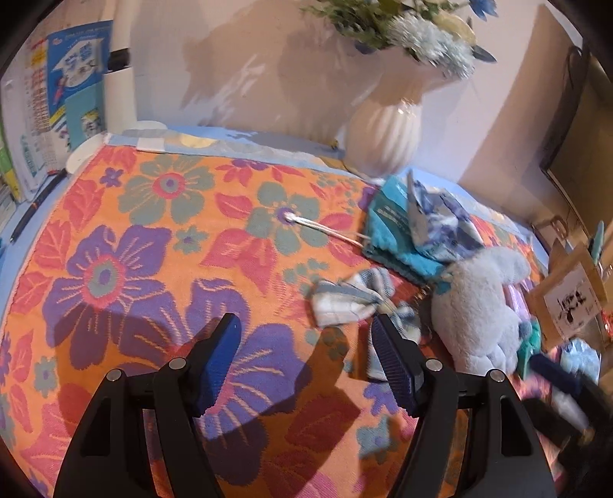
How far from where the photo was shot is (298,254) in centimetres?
16.9

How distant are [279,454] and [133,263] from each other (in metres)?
0.147

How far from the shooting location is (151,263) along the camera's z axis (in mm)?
134

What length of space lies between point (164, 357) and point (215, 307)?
0.043 metres

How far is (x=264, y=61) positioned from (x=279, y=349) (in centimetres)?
34.4

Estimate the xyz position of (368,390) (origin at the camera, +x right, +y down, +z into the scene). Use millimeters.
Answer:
(37, 79, 117)

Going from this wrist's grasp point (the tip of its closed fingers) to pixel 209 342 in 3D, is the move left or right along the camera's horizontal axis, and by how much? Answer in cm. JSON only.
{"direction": "left", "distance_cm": 4.0}

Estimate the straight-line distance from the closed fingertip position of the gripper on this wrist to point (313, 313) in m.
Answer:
0.011

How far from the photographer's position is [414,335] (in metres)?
0.133

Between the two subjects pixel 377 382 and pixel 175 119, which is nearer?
pixel 377 382

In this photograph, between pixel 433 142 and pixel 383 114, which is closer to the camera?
pixel 383 114

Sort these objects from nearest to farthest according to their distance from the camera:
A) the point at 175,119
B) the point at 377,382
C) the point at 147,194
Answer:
1. the point at 377,382
2. the point at 147,194
3. the point at 175,119

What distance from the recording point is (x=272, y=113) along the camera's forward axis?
305mm

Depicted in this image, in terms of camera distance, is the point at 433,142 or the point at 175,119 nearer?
the point at 175,119

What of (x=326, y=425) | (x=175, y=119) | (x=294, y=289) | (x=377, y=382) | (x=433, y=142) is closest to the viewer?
(x=326, y=425)

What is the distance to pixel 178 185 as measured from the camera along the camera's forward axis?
7.25 inches

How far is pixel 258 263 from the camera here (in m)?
0.155

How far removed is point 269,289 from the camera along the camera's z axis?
14.4 centimetres

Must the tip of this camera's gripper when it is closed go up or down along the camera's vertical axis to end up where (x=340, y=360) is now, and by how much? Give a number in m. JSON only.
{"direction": "down", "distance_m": 0.026}

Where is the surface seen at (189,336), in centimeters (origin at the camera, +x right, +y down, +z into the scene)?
(-6.3, 4.4, 11.3)

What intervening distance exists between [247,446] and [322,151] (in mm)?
335

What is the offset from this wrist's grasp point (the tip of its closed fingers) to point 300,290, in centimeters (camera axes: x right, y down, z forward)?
(-0.2, -1.2, 1.9)

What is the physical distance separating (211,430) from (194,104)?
389 mm

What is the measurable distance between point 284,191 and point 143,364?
176 mm

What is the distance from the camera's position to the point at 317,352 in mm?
126

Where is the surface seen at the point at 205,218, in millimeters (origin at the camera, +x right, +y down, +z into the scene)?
(-76, -29, 169)

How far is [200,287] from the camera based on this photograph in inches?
5.27
